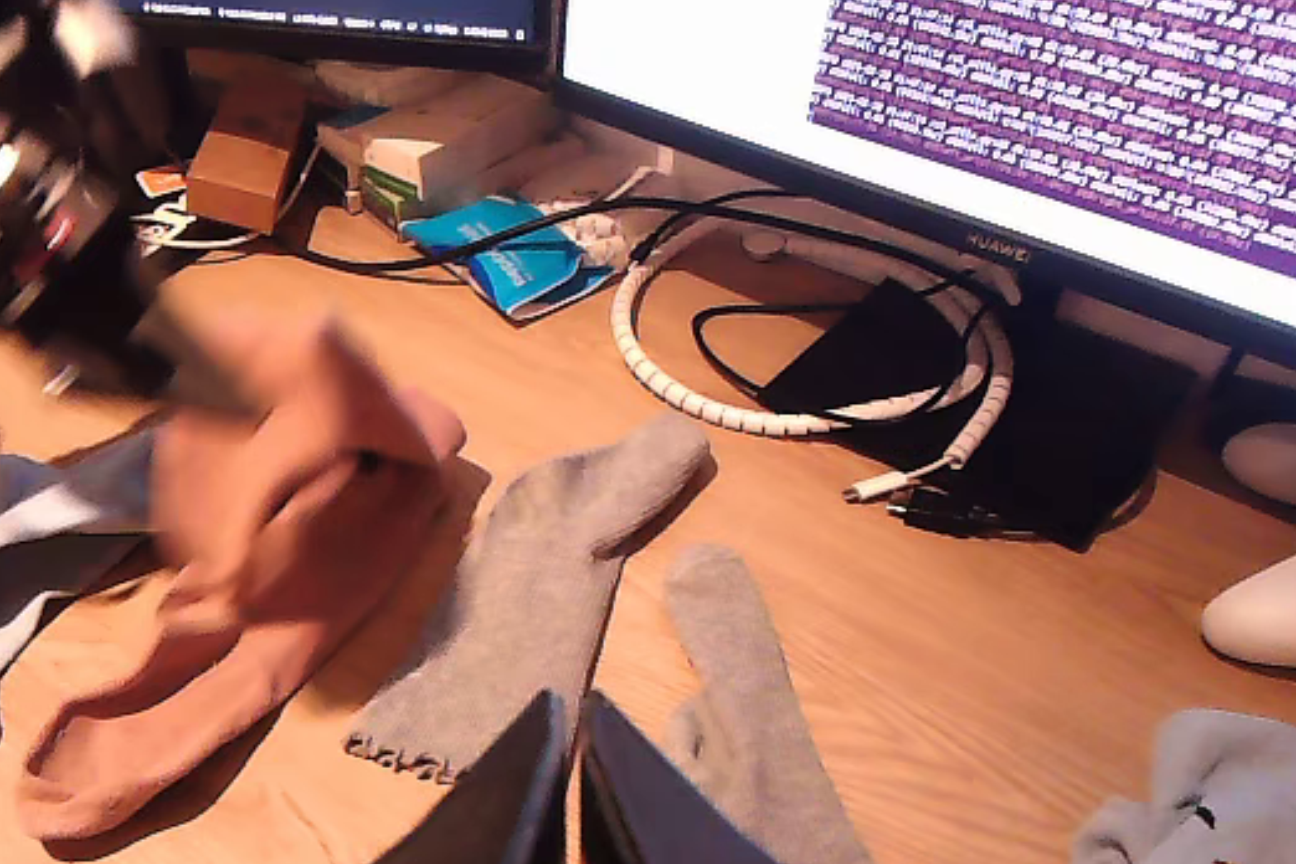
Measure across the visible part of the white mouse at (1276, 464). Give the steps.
Physical size: about 3.8 cm
Endpoints: (1276, 423), (1276, 500)
Apparent size = 500 - 423 = 77 px
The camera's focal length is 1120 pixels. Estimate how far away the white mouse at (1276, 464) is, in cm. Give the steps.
Depth = focal length * physical size / apparent size = 1120 * 3.8 / 77 = 55.3 cm
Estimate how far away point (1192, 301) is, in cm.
48.1
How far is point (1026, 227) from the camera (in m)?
0.512
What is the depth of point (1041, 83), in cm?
47.9
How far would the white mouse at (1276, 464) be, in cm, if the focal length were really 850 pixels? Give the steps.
Depth = focal length * physical size / apparent size = 850 * 3.8 / 77 = 41.9 cm
